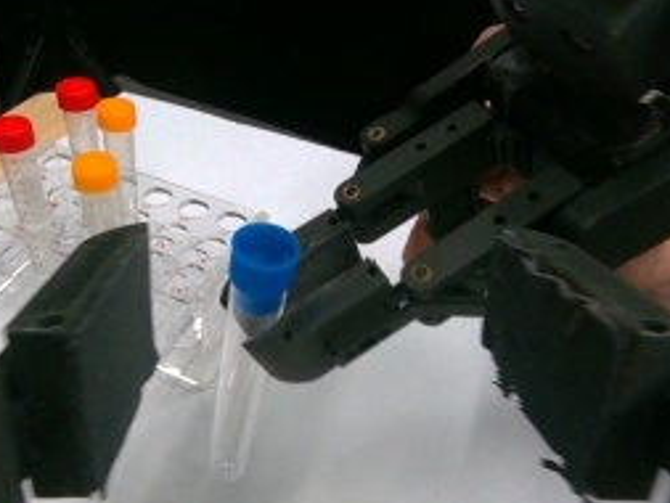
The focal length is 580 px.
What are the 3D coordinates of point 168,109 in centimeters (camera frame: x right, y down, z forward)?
(-15.8, -13.4, 53.0)

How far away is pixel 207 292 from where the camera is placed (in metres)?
0.28

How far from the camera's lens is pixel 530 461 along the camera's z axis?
1.035ft

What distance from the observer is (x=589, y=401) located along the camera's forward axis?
0.08 meters

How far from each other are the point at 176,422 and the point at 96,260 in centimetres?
23.2

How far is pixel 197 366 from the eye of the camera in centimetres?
31.3

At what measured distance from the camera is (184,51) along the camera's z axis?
1229 mm

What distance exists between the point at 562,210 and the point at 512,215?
0.038 ft

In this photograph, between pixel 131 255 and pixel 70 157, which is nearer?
pixel 131 255

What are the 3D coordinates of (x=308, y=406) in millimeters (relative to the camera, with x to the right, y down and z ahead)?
(-15, 86, 319)

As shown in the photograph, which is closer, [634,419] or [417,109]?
[634,419]

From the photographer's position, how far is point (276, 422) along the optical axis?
308mm

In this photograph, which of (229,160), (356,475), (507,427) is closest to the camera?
(356,475)

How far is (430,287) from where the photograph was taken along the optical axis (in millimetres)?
145

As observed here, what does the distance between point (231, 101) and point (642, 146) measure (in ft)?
3.85

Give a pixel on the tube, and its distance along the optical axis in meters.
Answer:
(244,379), 0.169 meters

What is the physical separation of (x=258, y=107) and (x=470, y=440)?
1.00 m

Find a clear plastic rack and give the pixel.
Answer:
(160,231)

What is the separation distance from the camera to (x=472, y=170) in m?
0.18
